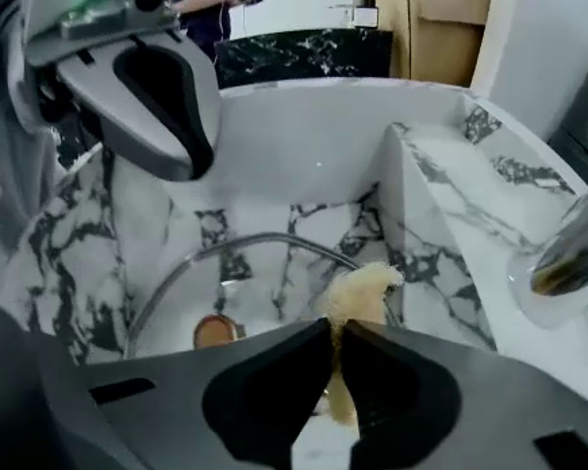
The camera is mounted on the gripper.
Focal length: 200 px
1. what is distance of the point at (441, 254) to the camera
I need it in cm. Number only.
11.0
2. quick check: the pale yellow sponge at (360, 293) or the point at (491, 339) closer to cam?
point at (491, 339)
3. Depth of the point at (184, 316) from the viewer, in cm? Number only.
22.5
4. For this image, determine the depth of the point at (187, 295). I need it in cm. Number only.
24.1
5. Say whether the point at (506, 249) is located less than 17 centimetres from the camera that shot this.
yes
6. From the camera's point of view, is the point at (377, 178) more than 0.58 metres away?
no
